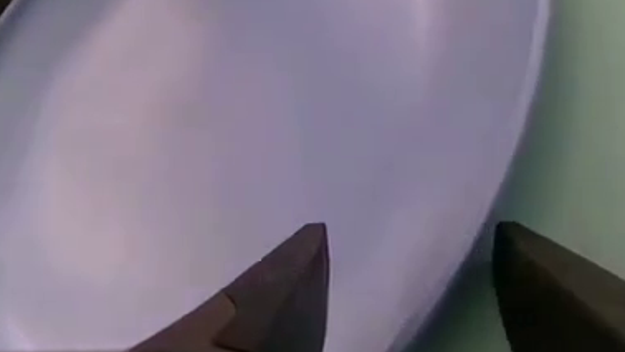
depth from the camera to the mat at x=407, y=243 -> 11.3 centimeters from the camera.
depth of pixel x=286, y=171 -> 14.6 centimeters from the camera.
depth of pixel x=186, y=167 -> 17.1 centimeters from the camera.
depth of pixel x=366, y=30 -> 14.9 centimeters from the camera.
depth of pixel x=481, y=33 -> 12.2 centimeters from the camera.
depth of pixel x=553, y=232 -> 8.6 centimeters from the camera.
